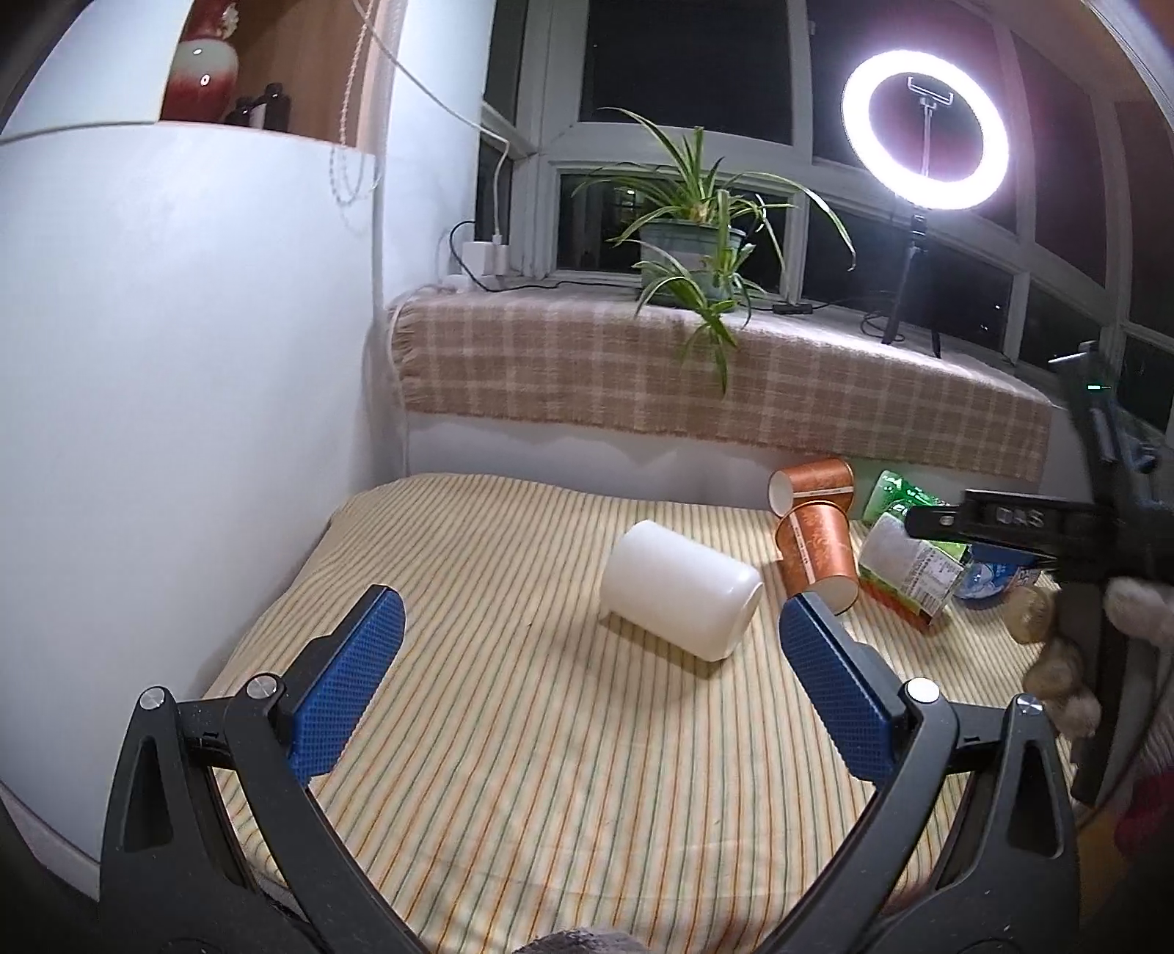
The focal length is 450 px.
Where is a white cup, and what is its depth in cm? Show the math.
Pixel: (679, 588)
Edge pixels: (657, 637), (700, 544)
Apparent size = √((700 − 657)² + (637 − 544)²) = 102 px
Physical size ≈ 6.9 cm
Distance = focal length × physical size / apparent size = 450 × 6.9 / 102 = 30.4 cm
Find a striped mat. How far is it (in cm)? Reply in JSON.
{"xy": [551, 771], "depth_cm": 21.1}
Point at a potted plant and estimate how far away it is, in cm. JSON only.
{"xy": [690, 250], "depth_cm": 52.5}
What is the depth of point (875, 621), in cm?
32.0
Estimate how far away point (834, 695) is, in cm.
7.5
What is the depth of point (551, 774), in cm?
20.9
